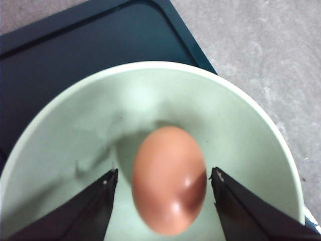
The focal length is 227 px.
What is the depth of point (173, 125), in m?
0.15
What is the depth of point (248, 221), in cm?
8.1
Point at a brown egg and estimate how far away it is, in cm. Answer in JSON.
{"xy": [169, 180], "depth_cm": 10.9}
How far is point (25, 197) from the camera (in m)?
0.10
